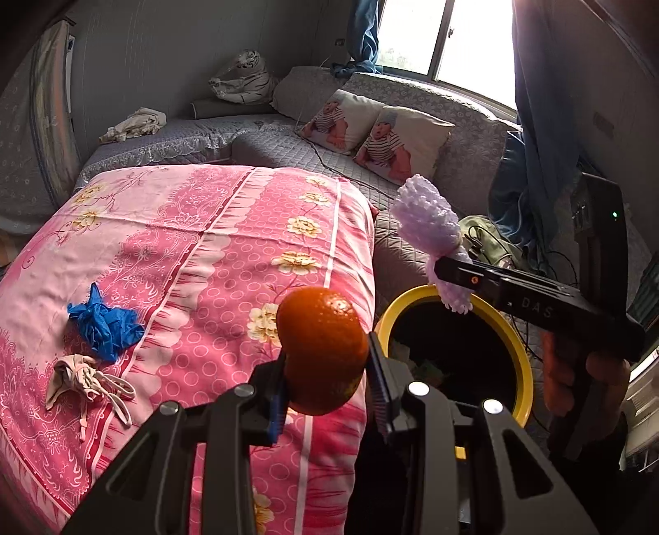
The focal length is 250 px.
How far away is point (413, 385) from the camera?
77mm

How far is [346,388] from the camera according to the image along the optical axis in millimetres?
94

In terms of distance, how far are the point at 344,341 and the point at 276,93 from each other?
2368 mm

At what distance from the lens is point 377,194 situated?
846 mm

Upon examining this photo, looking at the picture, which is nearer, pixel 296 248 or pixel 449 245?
pixel 449 245

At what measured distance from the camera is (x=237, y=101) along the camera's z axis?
1579 mm

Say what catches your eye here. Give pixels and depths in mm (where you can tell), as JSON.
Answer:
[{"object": "orange peel", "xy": [322, 350], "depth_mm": 86}, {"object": "pink floral quilt", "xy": [185, 247], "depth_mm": 305}, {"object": "yellow-rimmed bin", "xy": [520, 350], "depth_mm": 318}, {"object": "netting", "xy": [428, 222], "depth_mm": 168}, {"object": "beige crumpled mask", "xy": [85, 379]}, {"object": "crumpled blue glove", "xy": [105, 325]}]

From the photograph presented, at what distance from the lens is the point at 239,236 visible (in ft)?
1.062

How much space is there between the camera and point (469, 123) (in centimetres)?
86.4

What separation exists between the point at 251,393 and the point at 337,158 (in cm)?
118.0

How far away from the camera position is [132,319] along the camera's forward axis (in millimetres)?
212

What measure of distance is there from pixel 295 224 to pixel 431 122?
914 millimetres

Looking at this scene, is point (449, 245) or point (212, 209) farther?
point (212, 209)

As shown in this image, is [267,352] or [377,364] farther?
[267,352]

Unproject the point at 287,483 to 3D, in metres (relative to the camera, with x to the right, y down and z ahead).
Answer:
(-0.032, 0.153, 0.143)

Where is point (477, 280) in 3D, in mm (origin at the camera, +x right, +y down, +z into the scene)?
(102, 1, 155)

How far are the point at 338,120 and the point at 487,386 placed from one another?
1.293 metres

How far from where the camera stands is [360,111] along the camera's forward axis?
1.091m
